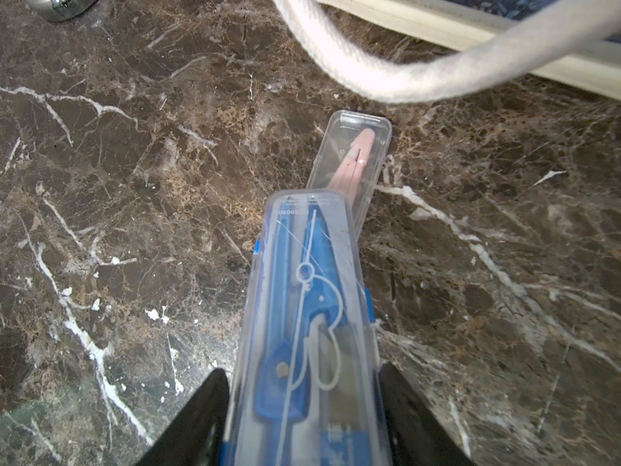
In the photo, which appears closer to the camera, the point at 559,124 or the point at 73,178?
the point at 559,124

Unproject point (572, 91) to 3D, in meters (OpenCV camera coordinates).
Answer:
(0.167, -0.085, 0.172)

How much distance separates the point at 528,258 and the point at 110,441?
32.1 cm

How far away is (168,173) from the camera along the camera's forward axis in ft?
0.76

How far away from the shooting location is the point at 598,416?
14.1 centimetres

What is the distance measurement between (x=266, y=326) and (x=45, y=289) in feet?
0.92

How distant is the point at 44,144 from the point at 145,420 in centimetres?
29.5

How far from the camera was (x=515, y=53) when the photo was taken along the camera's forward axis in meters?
0.07

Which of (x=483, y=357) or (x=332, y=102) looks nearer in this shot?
(x=483, y=357)

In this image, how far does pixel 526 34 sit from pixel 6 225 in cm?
43.5

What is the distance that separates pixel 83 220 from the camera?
24.6cm

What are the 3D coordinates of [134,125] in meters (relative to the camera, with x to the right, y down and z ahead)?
(-0.175, -0.099, 0.252)

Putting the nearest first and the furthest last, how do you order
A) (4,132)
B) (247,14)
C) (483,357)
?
1. (483,357)
2. (247,14)
3. (4,132)

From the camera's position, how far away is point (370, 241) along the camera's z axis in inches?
7.10

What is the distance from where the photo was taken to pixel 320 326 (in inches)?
3.84

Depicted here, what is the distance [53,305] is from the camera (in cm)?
23.6

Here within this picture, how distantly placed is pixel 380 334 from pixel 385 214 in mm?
74

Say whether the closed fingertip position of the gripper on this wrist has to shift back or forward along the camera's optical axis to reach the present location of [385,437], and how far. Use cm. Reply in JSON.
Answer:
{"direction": "back", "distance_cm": 1.8}

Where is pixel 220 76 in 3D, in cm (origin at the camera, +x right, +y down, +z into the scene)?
(-8.4, -13.6, 23.8)

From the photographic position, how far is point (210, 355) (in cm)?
19.3

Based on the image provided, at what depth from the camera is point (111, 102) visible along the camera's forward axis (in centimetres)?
26.6

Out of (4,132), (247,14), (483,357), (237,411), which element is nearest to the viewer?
(237,411)

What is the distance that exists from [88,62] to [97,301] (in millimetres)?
253

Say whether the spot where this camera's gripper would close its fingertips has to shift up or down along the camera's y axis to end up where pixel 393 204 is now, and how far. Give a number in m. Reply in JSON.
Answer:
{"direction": "up", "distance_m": 0.068}

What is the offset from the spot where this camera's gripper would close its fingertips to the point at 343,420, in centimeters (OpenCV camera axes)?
(1.2, 0.3, -1.5)

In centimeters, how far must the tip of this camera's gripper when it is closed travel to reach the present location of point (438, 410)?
10.9

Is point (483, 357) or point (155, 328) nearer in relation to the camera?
point (483, 357)
